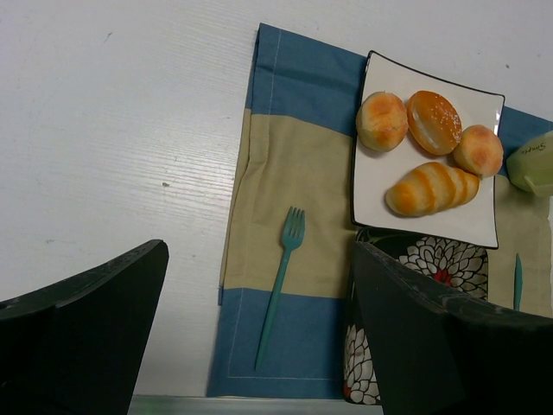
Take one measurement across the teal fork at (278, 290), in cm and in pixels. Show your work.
Real size ≈ 17.2 cm
Edge pixels: (260, 364), (299, 209)
Apparent size = √((299 − 260)² + (364 − 209)²) = 160 px
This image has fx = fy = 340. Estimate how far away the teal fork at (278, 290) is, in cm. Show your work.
Distance = focal length × real size / apparent size = 340 × 17.2 / 160 = 36.5 cm
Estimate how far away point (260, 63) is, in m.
0.389
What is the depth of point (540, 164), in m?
0.426
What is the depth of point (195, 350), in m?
0.342
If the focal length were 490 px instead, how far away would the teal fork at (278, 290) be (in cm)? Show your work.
Distance = focal length × real size / apparent size = 490 × 17.2 / 160 = 52.7 cm
